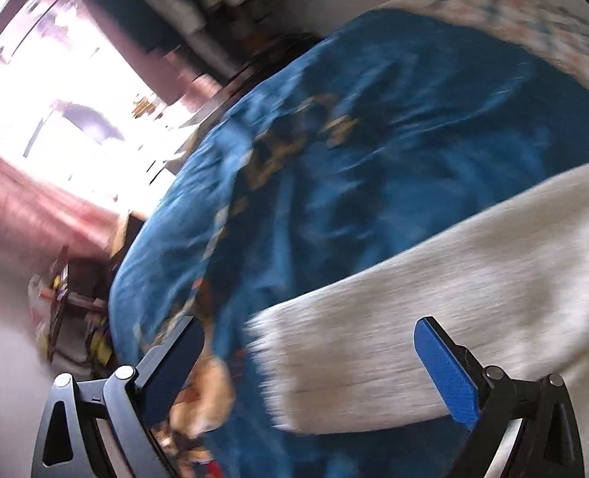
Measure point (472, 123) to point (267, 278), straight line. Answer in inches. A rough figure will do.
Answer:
12 in
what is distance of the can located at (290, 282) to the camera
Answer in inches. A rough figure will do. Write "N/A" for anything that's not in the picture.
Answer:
N/A
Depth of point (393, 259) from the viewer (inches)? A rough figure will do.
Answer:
9 in
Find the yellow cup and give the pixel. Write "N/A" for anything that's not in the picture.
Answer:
N/A
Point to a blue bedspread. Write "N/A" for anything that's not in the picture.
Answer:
(389, 135)
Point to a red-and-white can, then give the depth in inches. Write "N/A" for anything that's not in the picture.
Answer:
N/A
